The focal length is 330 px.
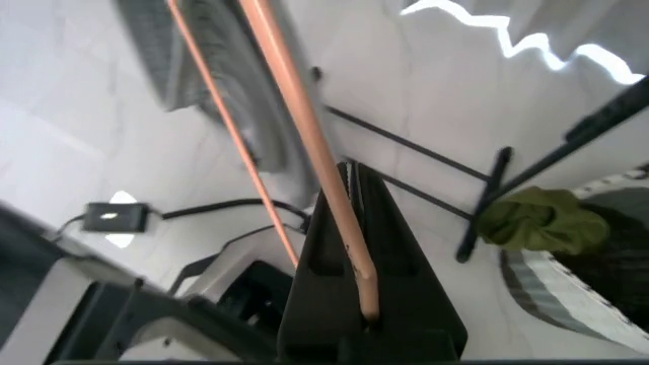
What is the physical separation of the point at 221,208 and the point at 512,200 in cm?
88.2

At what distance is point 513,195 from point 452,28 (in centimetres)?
87.1

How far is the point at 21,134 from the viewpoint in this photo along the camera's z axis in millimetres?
1366

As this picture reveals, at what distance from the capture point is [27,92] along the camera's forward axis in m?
1.421

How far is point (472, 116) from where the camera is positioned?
1.141m

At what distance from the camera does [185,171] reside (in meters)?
1.205

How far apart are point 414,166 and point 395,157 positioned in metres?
0.069

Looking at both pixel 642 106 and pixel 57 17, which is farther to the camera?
pixel 57 17

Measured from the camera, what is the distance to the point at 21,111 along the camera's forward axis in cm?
140.0

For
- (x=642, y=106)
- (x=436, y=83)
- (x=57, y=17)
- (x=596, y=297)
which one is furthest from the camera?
(x=57, y=17)

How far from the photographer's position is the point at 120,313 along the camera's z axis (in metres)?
0.352

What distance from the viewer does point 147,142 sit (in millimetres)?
1264

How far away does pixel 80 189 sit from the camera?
1.251 m

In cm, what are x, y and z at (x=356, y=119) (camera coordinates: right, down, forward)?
(12.5, -23.1, 118.2)

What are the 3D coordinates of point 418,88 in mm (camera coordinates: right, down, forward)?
(353, -346, 1193)

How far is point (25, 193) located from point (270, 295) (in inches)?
45.91

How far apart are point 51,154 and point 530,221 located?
1.651 metres

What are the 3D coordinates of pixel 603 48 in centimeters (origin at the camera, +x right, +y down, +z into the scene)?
(94.9, -45.5, 108.6)

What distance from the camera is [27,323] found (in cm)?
32.4

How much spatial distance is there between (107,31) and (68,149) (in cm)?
57.4

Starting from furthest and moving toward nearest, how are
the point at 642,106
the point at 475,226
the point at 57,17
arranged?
the point at 57,17
the point at 475,226
the point at 642,106

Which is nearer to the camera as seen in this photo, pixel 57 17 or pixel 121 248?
pixel 121 248

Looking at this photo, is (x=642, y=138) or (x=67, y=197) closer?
(x=642, y=138)
